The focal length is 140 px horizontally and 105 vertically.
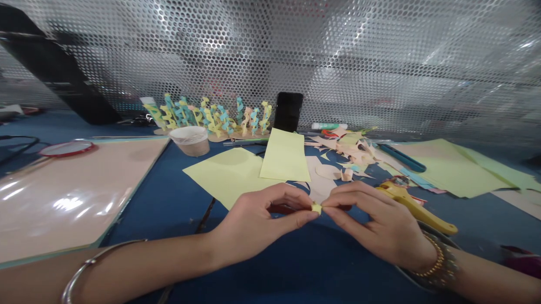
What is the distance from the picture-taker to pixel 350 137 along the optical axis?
0.416m

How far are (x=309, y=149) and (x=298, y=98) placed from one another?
201 millimetres

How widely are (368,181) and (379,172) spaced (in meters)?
0.059

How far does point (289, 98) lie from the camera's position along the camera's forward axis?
1.306ft

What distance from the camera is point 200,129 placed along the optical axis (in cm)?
31.1

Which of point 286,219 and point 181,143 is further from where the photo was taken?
point 181,143

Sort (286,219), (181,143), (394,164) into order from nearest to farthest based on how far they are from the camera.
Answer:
1. (286,219)
2. (181,143)
3. (394,164)

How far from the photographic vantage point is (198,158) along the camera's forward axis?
33.1 centimetres

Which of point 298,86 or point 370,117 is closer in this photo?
point 298,86

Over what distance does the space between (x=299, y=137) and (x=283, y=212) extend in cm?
28.2

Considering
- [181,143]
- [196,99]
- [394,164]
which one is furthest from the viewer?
[196,99]

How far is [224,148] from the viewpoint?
14.44 inches

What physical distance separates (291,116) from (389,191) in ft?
1.117

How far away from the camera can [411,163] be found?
0.338 meters

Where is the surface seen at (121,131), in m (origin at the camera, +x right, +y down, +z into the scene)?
(-0.464, -0.086, 0.436)

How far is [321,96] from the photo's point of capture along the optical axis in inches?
15.79

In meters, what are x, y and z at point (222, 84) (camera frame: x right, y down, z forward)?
(-0.137, -0.256, 0.390)

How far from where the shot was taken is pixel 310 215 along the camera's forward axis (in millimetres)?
150

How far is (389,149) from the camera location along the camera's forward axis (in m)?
0.395

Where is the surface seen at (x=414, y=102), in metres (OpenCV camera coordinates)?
(0.454, -0.208, 0.418)

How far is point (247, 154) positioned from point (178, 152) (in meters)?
0.171

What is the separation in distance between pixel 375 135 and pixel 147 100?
744 mm

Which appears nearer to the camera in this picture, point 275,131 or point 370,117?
point 275,131
